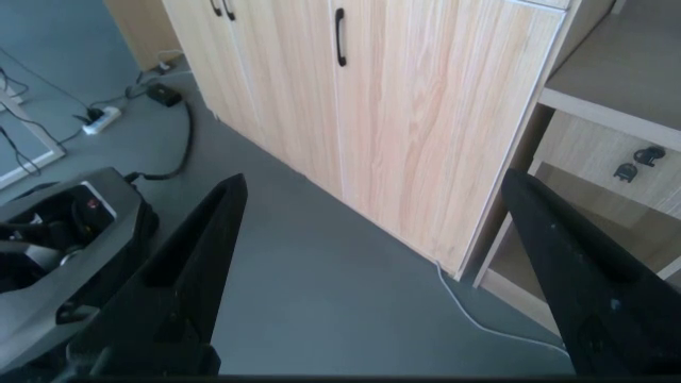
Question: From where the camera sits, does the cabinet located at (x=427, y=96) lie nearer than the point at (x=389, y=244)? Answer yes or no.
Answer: yes

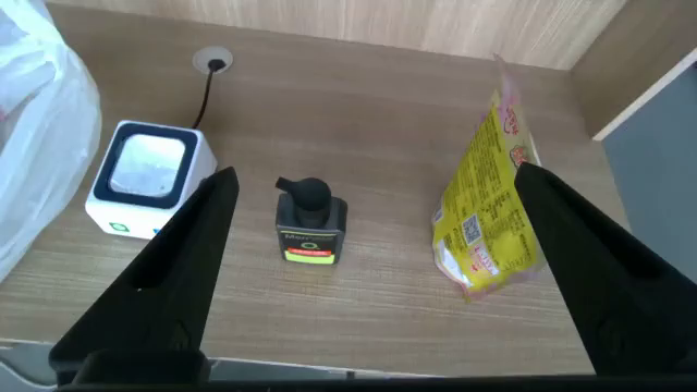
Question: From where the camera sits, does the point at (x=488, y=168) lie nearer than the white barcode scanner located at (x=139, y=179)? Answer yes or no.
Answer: yes

